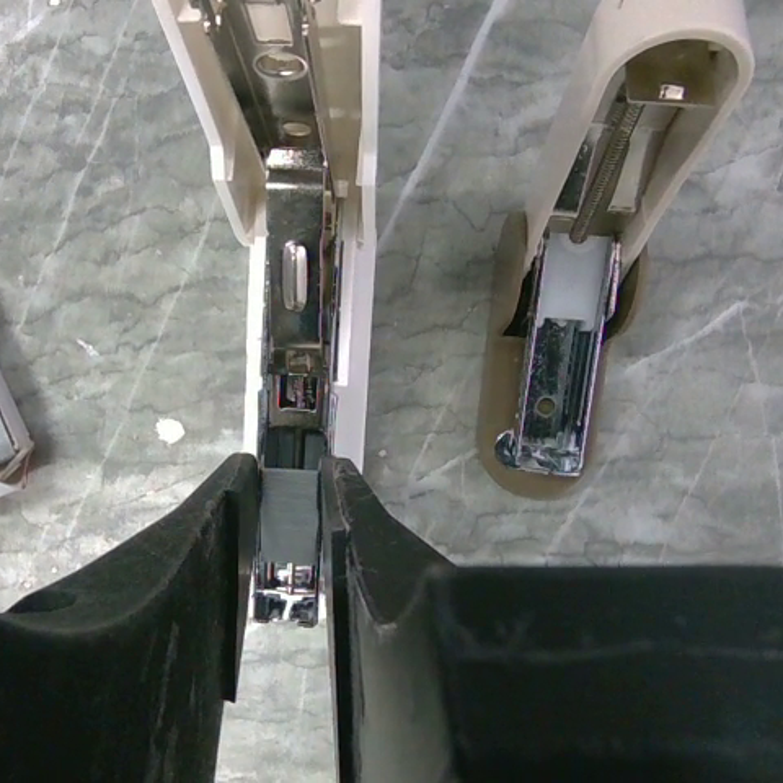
gripper tip distance to the stapler near <666, 61> (centimetres) ... 9.9
